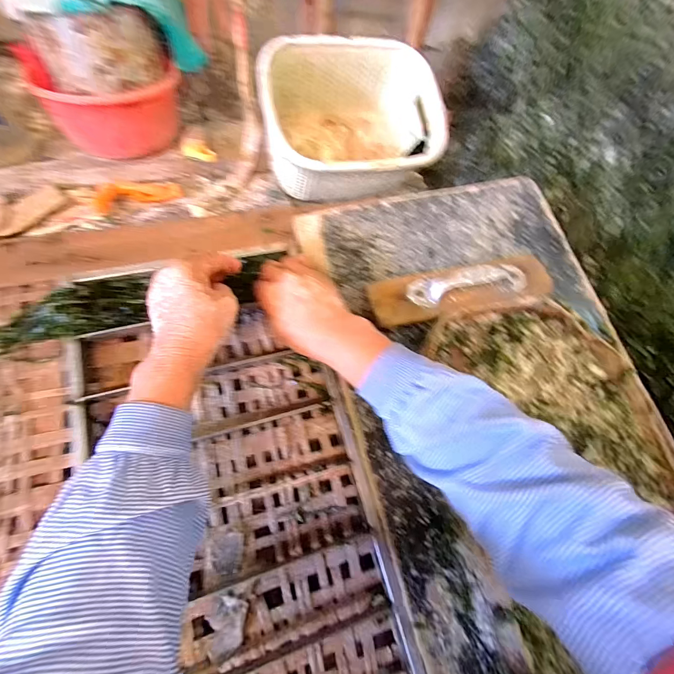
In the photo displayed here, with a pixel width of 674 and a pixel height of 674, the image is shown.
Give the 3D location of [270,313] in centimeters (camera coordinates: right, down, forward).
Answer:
(-6.3, -2.3, 32.3)

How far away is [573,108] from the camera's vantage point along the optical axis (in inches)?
22.89

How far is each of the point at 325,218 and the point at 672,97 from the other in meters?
0.671

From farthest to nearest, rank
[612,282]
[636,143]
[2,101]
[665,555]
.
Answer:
[612,282] → [636,143] → [2,101] → [665,555]

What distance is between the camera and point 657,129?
1.988 ft

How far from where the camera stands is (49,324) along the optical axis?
0.326 meters

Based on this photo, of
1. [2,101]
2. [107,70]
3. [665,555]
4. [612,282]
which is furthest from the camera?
[612,282]

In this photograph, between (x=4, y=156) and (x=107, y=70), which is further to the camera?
(x=4, y=156)

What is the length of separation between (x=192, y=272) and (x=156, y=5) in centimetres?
37.9

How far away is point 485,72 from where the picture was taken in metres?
0.570

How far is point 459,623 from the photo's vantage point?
0.299 meters

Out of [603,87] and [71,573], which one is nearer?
[71,573]

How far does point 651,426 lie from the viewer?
365mm

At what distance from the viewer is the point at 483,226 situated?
1.444ft

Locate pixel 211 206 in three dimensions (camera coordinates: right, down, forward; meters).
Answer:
(-0.174, -0.181, 0.470)

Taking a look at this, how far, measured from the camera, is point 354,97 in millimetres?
529

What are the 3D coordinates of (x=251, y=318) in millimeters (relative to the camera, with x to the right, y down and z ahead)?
(-100, -22, 394)

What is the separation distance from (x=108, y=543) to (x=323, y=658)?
24.0 cm

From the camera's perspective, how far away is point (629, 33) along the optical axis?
53.2 cm

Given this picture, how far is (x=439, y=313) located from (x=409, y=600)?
27.0 centimetres

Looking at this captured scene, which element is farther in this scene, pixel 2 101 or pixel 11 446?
pixel 2 101

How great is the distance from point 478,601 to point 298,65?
0.656 metres

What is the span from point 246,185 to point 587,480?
0.536 m
